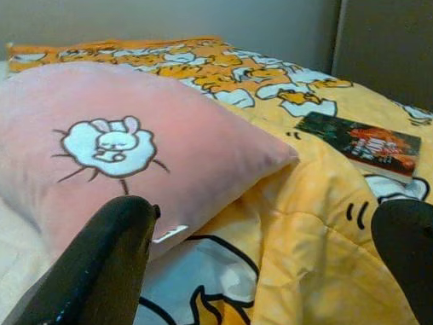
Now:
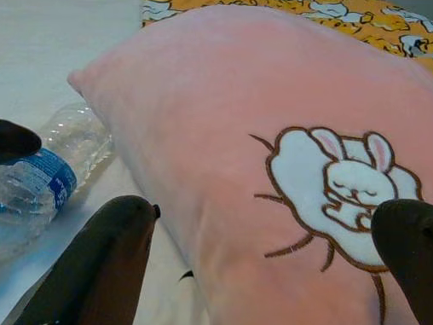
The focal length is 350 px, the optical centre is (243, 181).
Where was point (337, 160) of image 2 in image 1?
[106, 133]
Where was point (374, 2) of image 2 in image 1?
[218, 48]
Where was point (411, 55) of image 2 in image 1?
[240, 81]
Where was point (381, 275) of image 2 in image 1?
[125, 178]
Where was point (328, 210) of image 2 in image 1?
[96, 156]
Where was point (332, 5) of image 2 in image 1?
[183, 54]
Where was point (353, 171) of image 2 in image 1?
[113, 136]
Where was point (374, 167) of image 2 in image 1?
[127, 132]
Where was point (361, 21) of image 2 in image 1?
[205, 63]
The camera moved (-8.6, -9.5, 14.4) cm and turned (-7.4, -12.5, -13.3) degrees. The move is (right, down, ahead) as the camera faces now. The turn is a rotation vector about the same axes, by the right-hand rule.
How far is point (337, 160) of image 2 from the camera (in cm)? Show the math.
Same point in image 1: (106, 133)
Lens distortion: small
With the camera's turn undone = (106, 133) rotated by (7.4, 12.5, 13.3) degrees = (204, 69)
Parallax in x = 204 − 337 = -133 px
Pixels from centre = 204 − 243 = -39 px
Depth = (focal length × move right − pixels from centre × move ahead) / parallax = (350 × (-8.6) − (-39) × 14.4) / (-133) = (-3010 − (-561.6)) / (-133) = -2448.4 / (-133) = 18.4 cm
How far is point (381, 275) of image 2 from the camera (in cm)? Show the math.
Same point in image 1: (125, 178)
Lens distortion: small
With the camera's turn undone = (125, 178) rotated by (7.4, 12.5, 13.3) degrees = (213, 116)
Parallax in x = 213 − 381 = -168 px
Pixels from centre = 213 − 243 = -30 px
Depth = (focal length × move right − pixels from centre × move ahead) / parallax = (350 × (-8.6) − (-30) × 14.4) / (-168) = (-3010 − (-432)) / (-168) = -2578 / (-168) = 15.3 cm
